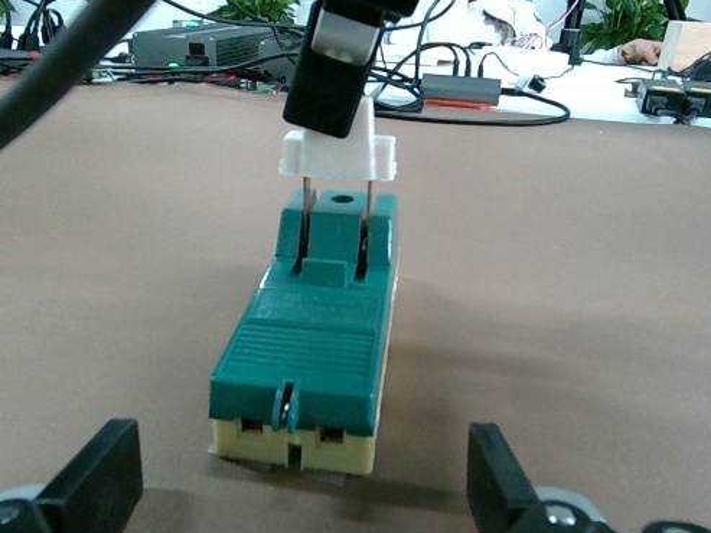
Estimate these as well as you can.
[request] How far is the surface at <597, 460> from me, looking through this camera, in metres? Tell me briefly.
[reply] Roughly 0.165 m.
[request] How much distance separates the camera from the switch at pixel <315, 329>, in metres? Answer in a sentence.
[reply] It's roughly 0.168 m from the lens.
[request] Locate a white handle block with one point.
[reply] <338, 154>
